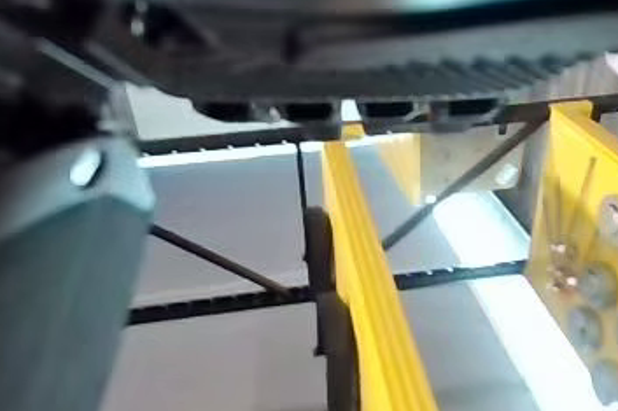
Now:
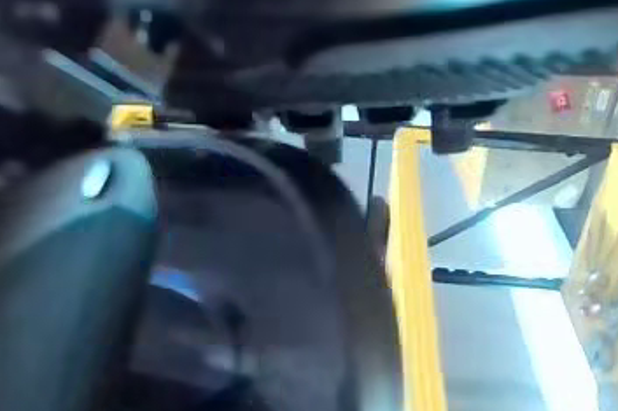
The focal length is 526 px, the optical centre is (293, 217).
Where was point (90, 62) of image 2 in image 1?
on the gripper
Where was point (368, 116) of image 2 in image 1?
on the gripper
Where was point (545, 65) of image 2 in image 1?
on the gripper
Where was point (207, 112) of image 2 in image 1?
on the gripper
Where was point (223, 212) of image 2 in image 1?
out of view
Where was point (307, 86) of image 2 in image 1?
on the gripper
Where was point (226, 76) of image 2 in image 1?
on the gripper
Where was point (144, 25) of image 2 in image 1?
on the gripper
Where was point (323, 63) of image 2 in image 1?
on the gripper
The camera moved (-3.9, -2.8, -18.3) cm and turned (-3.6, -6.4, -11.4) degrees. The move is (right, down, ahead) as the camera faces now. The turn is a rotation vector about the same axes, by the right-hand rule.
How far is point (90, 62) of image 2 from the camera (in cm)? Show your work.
In image 1: it moves with the camera, so can't triangulate
Depth by eye ≈ 6.5 cm
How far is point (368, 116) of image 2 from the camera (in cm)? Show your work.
In image 1: it moves with the camera, so can't triangulate
Depth by eye ≈ 10.4 cm
